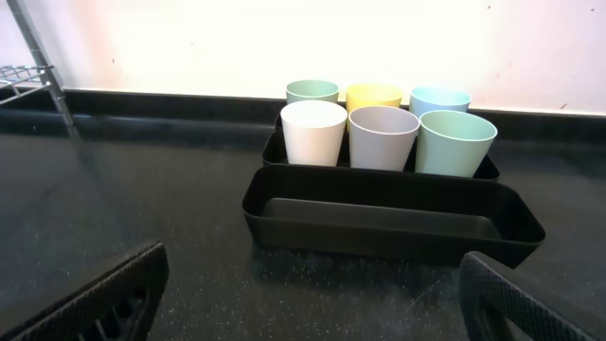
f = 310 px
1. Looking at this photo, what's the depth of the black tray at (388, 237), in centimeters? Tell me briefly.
The black tray at (388, 237) sits 26.1 cm from the camera.
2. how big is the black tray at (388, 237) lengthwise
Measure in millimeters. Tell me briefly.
At its longest, the black tray at (388, 237) measures roughly 259 mm.
